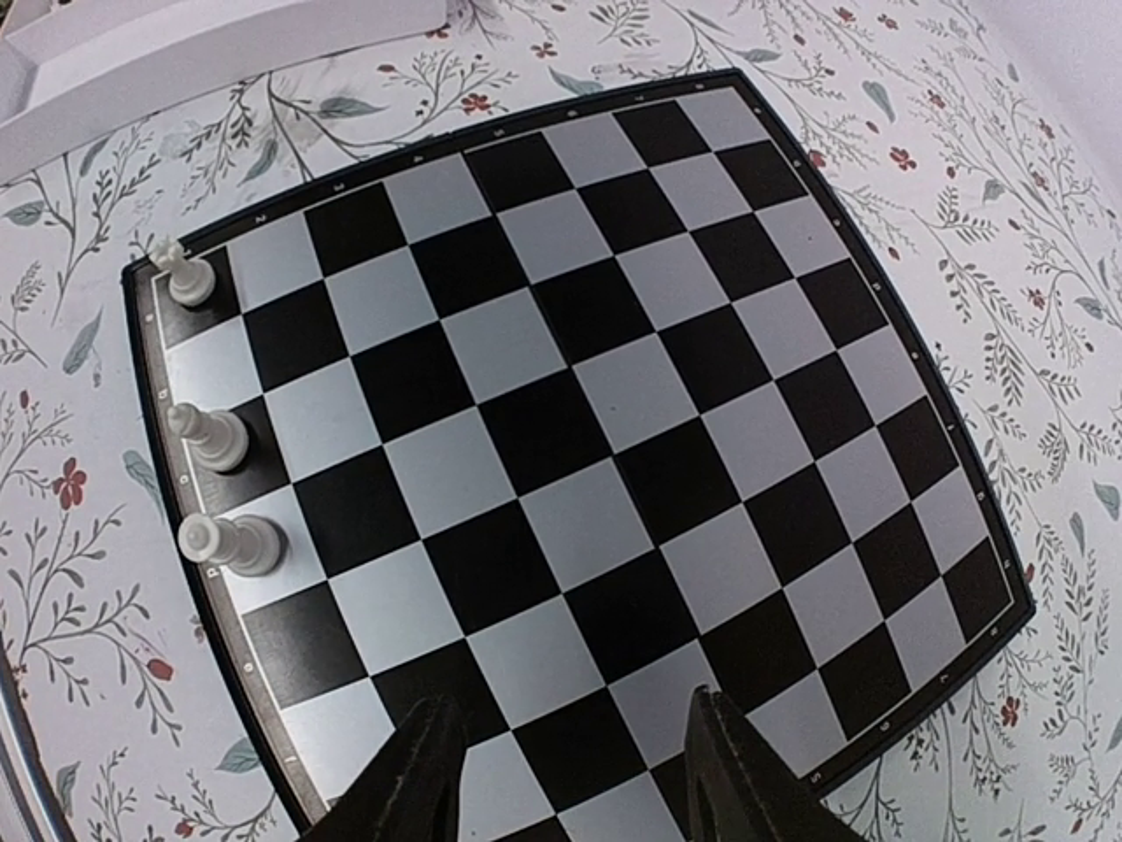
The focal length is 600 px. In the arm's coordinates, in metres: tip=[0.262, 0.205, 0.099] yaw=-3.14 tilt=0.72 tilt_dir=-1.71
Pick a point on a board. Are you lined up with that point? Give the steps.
Board: at (589, 395)
Going straight down, the gripper lands at: (540, 665)
Gap right in the picture ≈ 0.017 m
Gap up in the picture ≈ 0.082 m
Picture right, in the arm's axes = (cos(yaw), sin(yaw)) = (cos(-3.14), sin(-3.14)) = (-1.000, -0.002)
Picture up, in the arm's axes = (-sin(yaw), cos(yaw)) = (0.002, -1.000)
Move = gap right × picture right + gap up × picture up = 0.017 × (-1.000, -0.002) + 0.082 × (0.002, -1.000) = (-0.017, -0.082) m
New position = tip + move = (0.262, 0.205) + (-0.017, -0.082) = (0.245, 0.123) m
Distance to move = √((-0.017)² + (-0.082)²) = 0.084 m
Lined up (within 0.02 m)? 0.084 ≥ 0.02, so no
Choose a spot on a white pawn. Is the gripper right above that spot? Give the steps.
White pawn: at (216, 437)
Going straight down, the gripper lands at: (540, 665)
Gap right in the picture ≈ -0.098 m
Gap up in the picture ≈ 0.064 m
Picture right, in the arm's axes = (cos(yaw), sin(yaw)) = (cos(-3.14), sin(-3.14)) = (-1.000, -0.002)
Picture up, in the arm's axes = (-sin(yaw), cos(yaw)) = (0.002, -1.000)
Move = gap right × picture right + gap up × picture up = -0.098 × (-1.000, -0.002) + 0.064 × (0.002, -1.000) = (0.098, -0.064) m
New position = tip + move = (0.262, 0.205) + (0.098, -0.064) = (0.360, 0.141) m
Distance to move = √(0.098² + (-0.064)²) = 0.117 m
Lined up (within 0.02 m)? 0.117 ≥ 0.02, so no
